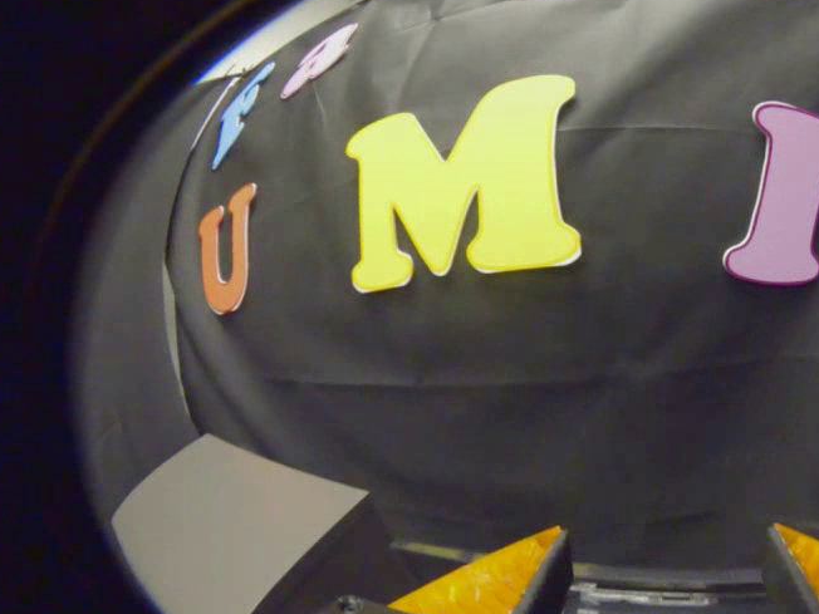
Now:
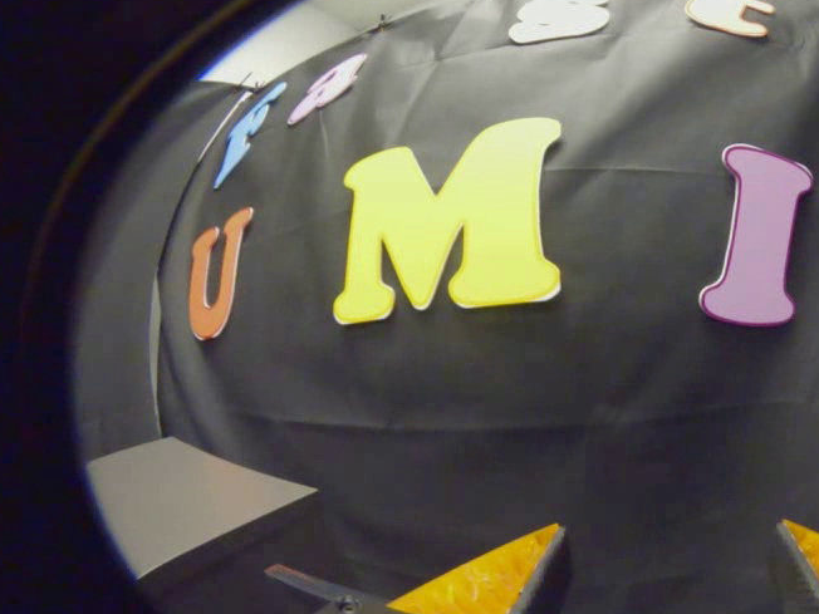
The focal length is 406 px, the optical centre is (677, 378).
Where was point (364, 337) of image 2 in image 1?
[385, 303]
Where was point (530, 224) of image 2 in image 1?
[547, 187]
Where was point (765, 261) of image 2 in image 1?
[794, 221]
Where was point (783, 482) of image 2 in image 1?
[796, 435]
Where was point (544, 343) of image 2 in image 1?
[566, 304]
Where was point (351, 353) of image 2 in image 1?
[373, 318]
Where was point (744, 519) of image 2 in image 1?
[756, 466]
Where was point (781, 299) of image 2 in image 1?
[808, 259]
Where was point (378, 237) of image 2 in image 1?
[389, 206]
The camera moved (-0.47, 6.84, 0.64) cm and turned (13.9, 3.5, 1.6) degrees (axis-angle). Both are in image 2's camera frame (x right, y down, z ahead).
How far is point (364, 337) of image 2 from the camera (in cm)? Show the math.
Same point in image 1: (385, 303)
Lens distortion: too large to triangulate
Depth ≈ 44.9 cm
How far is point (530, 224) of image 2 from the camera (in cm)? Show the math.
Same point in image 1: (547, 187)
Lens distortion: too large to triangulate
Depth ≈ 45.4 cm
